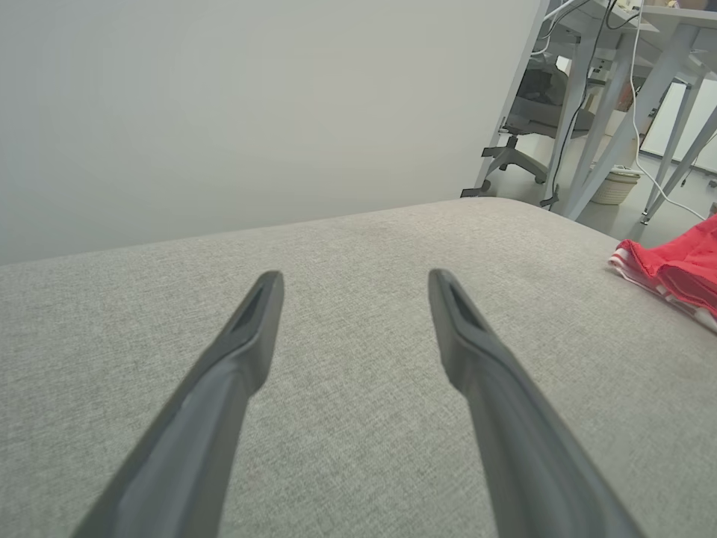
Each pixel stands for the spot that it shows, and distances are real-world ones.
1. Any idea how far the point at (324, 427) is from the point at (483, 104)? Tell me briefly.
My estimate is 0.666 m.
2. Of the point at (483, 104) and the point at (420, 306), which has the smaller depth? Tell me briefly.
Going with the point at (420, 306).
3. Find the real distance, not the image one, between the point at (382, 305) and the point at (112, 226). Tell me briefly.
Somewhere around 0.362 m.
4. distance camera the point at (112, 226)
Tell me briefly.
Roughly 0.414 m.
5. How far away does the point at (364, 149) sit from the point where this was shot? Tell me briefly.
0.561 m, roughly.
